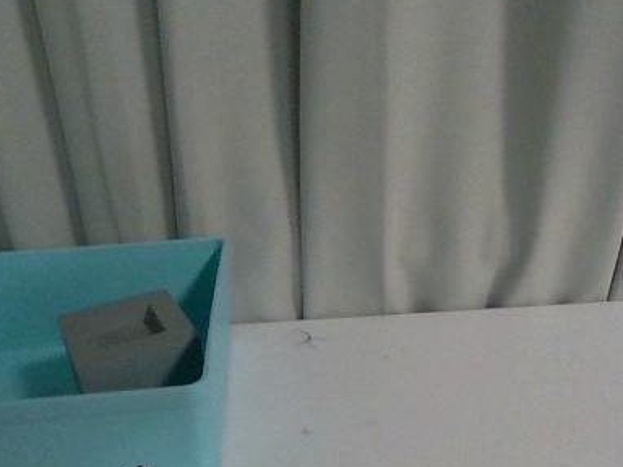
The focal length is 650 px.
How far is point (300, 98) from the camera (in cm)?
53.8
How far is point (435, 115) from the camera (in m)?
0.564
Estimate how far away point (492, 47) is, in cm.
53.5
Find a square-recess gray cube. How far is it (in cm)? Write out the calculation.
Position in the image: (135, 342)
Edge pixels: (72, 362), (193, 330)
Span in pixels = sqrt((193 - 72)^2 + (362 - 330)^2) = 125 px
Real span: about 8.7 cm
Depth = focal length * real span / span in pixels = 650 * 8.7 / 125 = 45.2 cm
